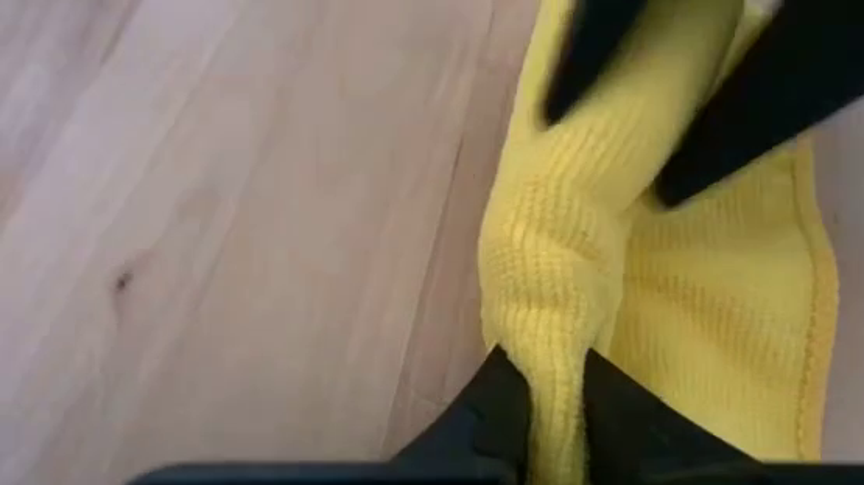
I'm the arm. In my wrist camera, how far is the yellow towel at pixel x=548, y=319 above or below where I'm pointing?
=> 1.9 cm up
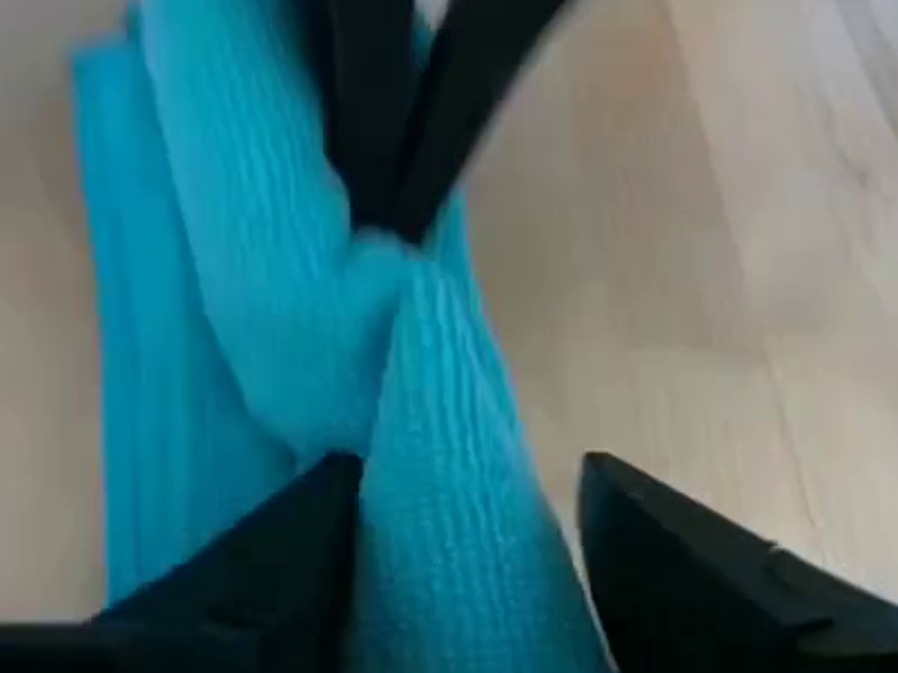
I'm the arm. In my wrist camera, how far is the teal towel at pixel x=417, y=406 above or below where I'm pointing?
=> 1.7 cm up
